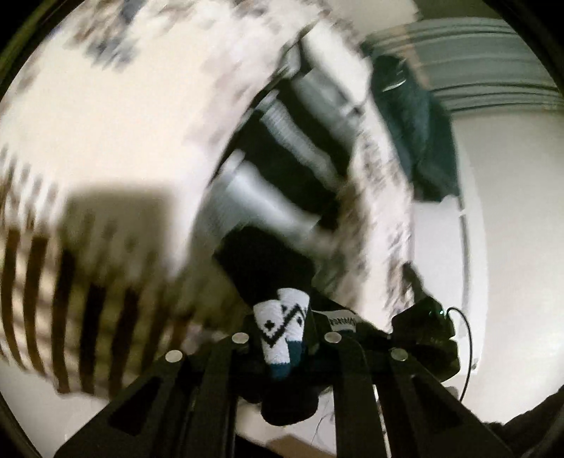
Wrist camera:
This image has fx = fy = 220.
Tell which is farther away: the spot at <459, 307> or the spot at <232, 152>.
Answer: spot at <459, 307>
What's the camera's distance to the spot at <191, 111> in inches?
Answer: 7.1
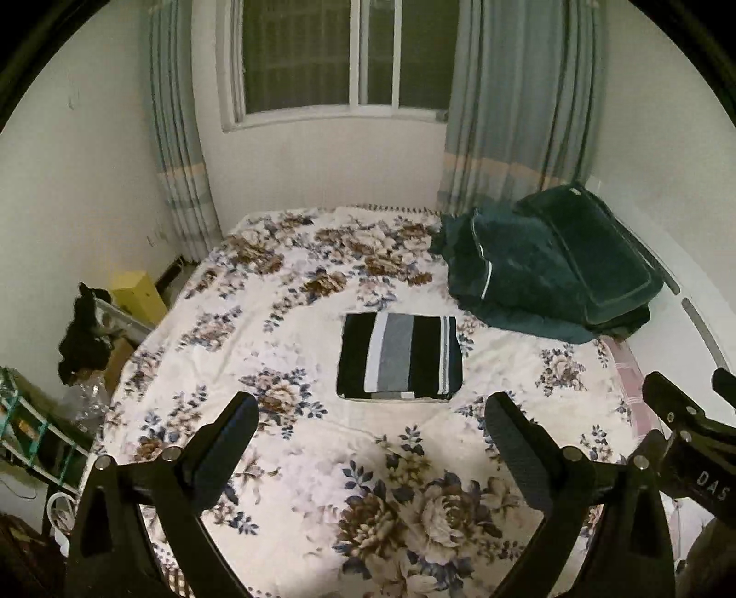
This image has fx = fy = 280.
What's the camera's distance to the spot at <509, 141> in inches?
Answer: 47.9
